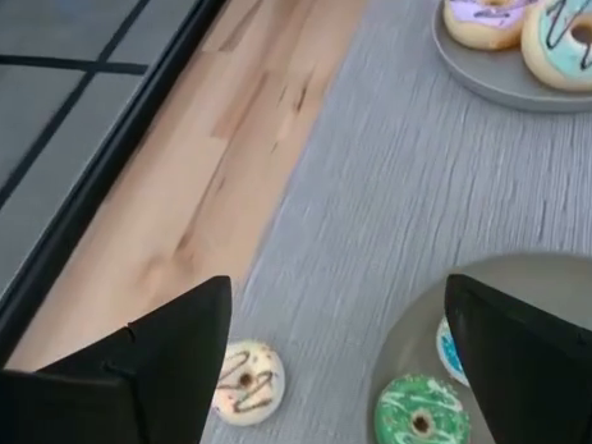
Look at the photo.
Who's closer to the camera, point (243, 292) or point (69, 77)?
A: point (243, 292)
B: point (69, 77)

A: point (243, 292)

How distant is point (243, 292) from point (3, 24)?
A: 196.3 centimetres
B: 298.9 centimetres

B: 298.9 centimetres

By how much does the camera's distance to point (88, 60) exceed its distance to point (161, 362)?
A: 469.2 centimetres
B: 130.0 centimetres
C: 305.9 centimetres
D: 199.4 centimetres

D: 199.4 centimetres

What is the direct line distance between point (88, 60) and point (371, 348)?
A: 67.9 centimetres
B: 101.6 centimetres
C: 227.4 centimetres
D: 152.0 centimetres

C: 227.4 centimetres

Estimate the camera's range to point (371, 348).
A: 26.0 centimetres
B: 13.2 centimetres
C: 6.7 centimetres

A: 26.0 centimetres

